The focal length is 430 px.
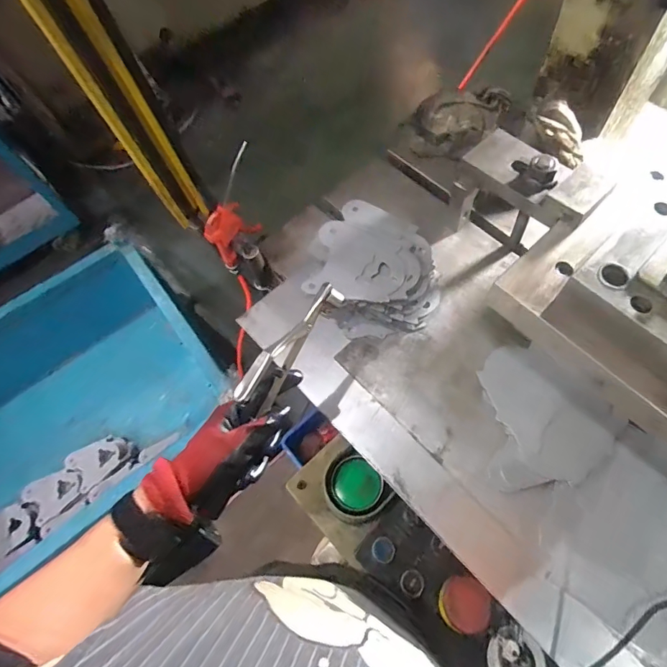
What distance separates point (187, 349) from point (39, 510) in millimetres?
594

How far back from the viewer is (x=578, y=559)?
1.580ft

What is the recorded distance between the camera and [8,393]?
1571 mm

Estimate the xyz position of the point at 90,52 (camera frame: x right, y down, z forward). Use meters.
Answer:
(-0.258, -0.304, 0.460)

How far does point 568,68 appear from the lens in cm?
69.8

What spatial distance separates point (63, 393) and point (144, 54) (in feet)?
5.87

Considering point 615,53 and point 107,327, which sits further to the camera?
point 107,327

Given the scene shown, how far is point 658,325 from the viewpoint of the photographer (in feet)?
1.25

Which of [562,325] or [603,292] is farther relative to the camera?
[562,325]

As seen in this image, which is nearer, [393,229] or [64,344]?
[393,229]

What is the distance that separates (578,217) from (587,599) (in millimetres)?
430

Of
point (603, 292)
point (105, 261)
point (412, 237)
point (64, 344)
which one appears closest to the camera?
point (603, 292)

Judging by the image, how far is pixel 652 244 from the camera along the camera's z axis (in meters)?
0.41

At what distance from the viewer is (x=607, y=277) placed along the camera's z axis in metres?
0.41

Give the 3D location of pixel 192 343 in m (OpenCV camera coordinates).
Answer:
(-0.463, 0.023, 1.485)

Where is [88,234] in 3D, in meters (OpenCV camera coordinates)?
(-1.082, -0.455, 1.980)

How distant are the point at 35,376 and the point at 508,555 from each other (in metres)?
1.65

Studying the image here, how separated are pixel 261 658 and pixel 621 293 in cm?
41.6

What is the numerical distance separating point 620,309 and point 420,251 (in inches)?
10.96

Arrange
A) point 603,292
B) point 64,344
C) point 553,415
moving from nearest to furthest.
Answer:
point 603,292, point 553,415, point 64,344

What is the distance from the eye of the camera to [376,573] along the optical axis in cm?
56.8

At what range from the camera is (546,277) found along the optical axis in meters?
0.47

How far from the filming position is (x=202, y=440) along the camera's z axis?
17.05 inches
